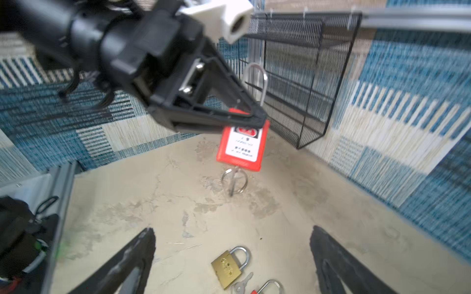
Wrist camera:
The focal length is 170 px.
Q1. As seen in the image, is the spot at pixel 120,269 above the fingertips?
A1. No.

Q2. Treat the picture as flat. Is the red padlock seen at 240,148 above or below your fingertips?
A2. The red padlock seen at 240,148 appears above the fingertips in the picture.

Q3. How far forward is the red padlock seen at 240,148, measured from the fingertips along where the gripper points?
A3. Looks like 0.063 metres.

